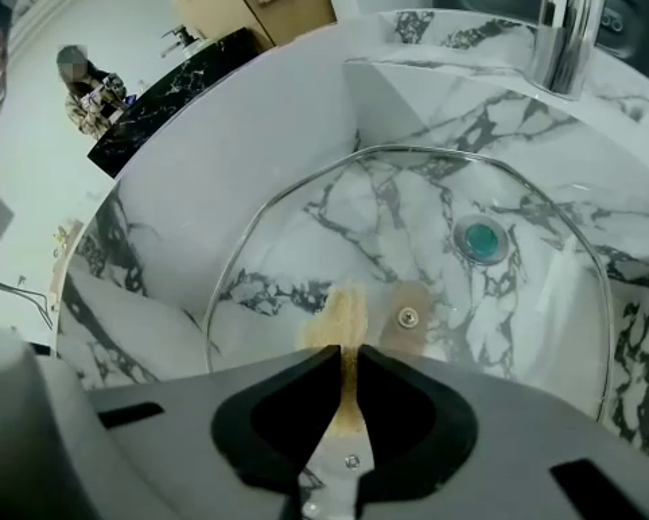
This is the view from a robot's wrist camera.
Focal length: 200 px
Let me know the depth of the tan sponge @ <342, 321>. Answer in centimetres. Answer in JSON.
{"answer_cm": 12.1}
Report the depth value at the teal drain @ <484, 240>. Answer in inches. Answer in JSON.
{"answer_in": 6.6}
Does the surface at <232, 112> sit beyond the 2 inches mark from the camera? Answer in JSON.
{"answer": true}
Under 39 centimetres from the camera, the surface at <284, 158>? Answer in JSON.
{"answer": true}
